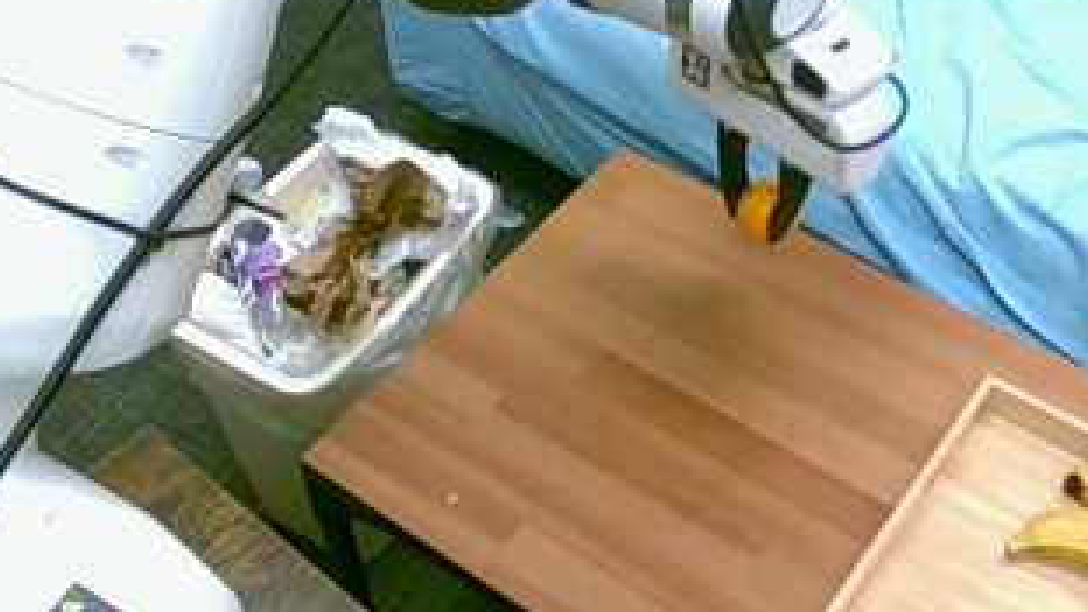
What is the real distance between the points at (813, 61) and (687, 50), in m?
0.149
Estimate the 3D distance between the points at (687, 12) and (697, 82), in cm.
21.9
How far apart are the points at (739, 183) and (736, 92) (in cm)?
9.3
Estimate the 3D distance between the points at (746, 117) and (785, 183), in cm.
6.0
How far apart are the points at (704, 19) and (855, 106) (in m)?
0.159
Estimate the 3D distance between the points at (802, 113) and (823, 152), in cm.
3.2
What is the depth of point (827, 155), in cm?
102.2
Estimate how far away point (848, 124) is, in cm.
98.0
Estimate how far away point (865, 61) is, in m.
0.978
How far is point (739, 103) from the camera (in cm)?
107.3
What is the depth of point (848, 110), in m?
0.981
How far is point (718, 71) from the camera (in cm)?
107.6
